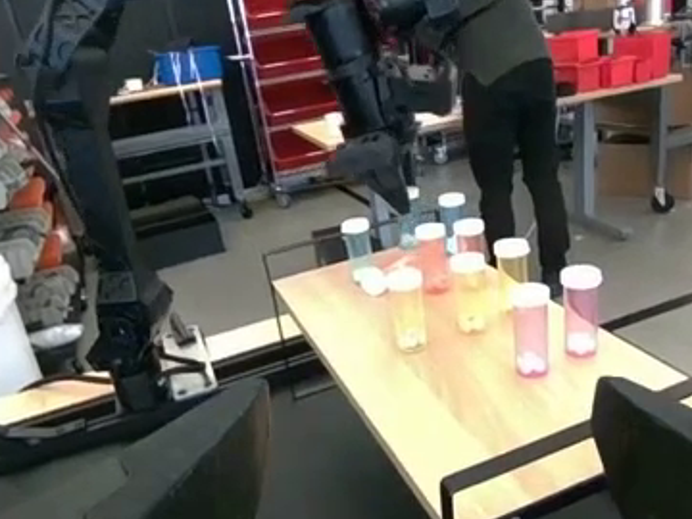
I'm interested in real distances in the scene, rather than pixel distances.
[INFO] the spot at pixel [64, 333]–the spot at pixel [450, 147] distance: 3.26 m
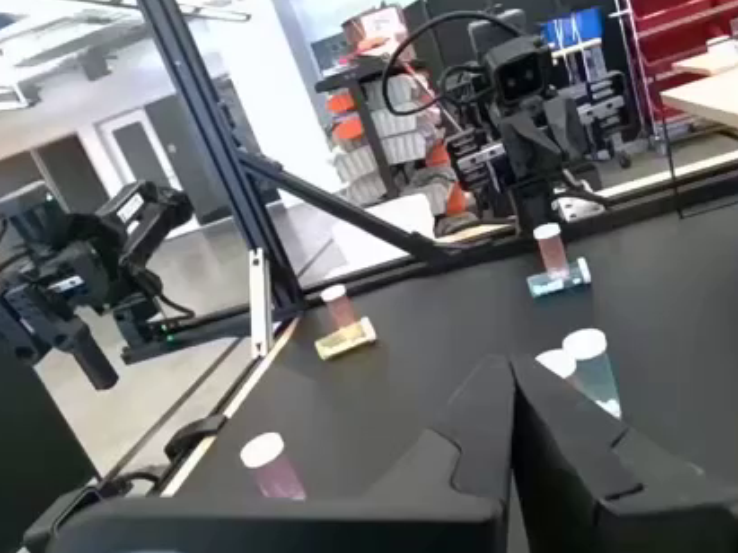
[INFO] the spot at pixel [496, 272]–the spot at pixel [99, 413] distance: 2.73 m
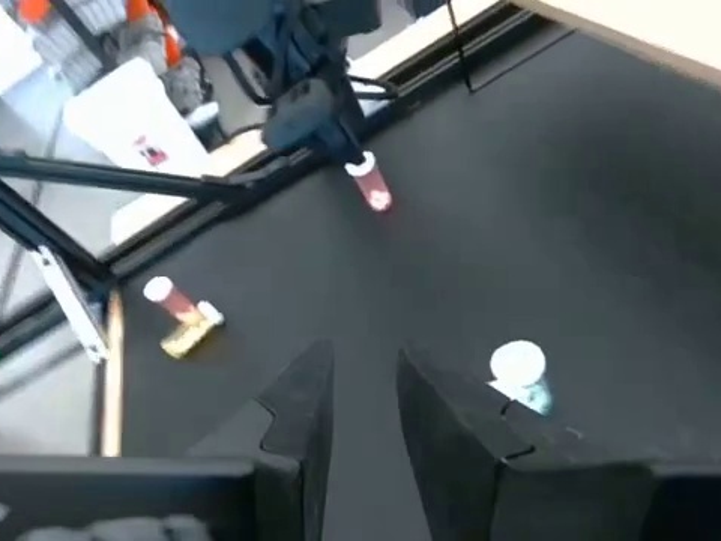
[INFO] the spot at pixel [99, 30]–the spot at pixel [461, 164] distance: 2.35 m
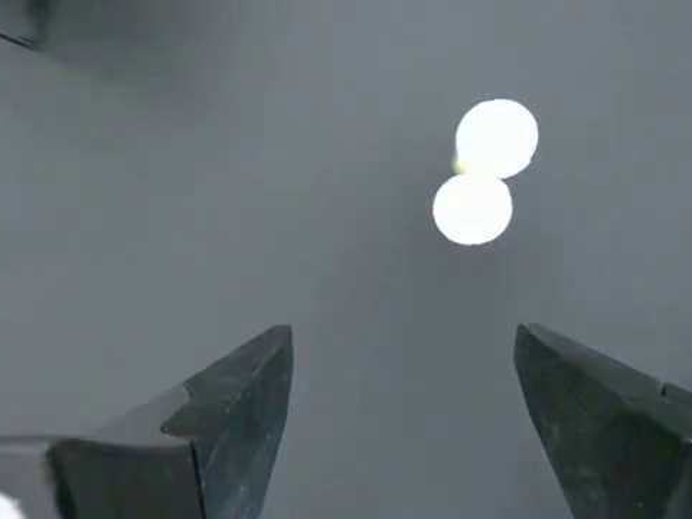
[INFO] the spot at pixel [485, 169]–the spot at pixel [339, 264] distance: 0.10 m
